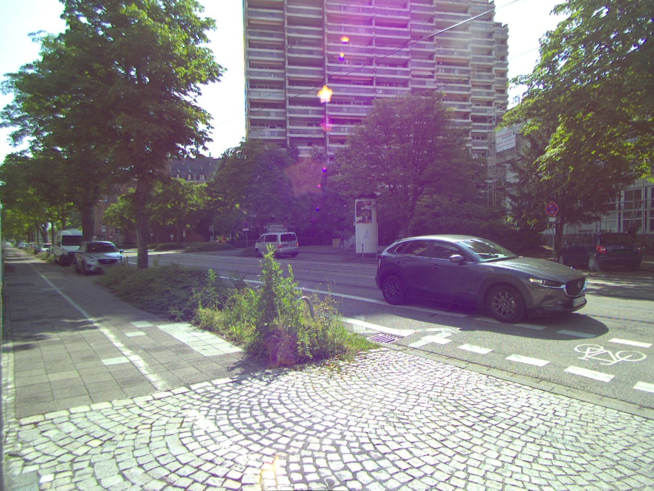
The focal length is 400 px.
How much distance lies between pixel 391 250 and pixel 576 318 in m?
4.18

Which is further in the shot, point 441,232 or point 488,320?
point 441,232

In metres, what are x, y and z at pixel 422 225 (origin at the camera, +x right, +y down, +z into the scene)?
(7.01, -1.40, 30.06)

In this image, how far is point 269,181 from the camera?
36.9 m

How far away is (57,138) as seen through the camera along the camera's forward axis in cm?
1382

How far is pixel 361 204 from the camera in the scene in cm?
2739

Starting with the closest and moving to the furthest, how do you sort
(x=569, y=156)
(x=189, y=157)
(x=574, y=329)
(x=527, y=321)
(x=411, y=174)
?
(x=574, y=329), (x=527, y=321), (x=189, y=157), (x=569, y=156), (x=411, y=174)

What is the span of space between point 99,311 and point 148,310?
99 centimetres

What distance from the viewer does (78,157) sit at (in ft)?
66.8

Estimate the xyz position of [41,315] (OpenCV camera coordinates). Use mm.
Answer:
(-5520, 1299, 7539)

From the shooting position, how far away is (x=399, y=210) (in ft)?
85.5

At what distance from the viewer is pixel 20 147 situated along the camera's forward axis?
21.2 meters

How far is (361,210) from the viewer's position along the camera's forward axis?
27.5m

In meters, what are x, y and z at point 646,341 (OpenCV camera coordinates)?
(4.53, 1.31, 5.92)

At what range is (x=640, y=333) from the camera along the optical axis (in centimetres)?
628

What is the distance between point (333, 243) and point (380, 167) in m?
17.5

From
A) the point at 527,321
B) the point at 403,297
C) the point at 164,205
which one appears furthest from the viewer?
the point at 164,205

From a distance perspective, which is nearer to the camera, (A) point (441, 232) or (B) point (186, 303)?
(B) point (186, 303)

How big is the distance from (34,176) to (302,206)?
23.4m

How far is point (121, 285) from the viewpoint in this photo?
10.7 meters

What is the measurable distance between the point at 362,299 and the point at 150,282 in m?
5.09

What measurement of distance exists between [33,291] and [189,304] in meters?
6.38

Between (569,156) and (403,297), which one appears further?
(569,156)
